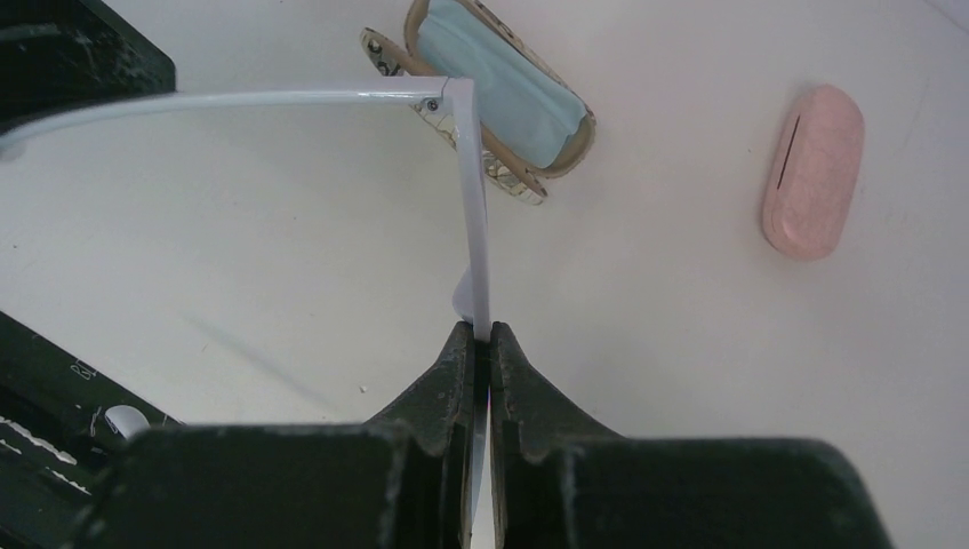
**Question:** Is the pink case at pixel 811,172's width under 40 millimetres? True or false?
**Answer:** false

**Question:** Based on this photo, what's the distance between the white table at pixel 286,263 and the open case at pixel 511,181?
**Answer:** around 151 millimetres

**Question:** Which is more close to camera, the white table or the pink case at pixel 811,172?
**Answer:** the white table

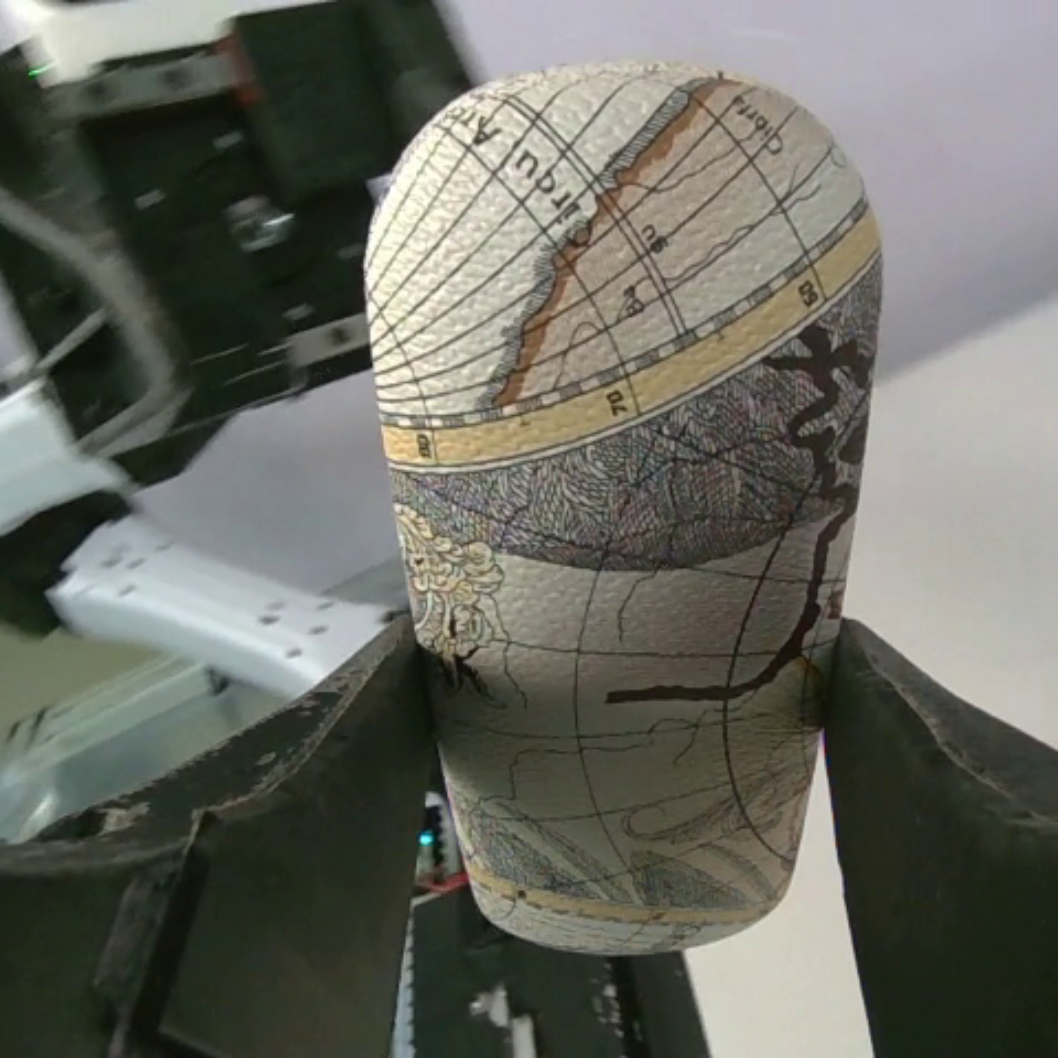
**Question:** Is the map-printed case's width under 30 millimetres? True or false?
**Answer:** false

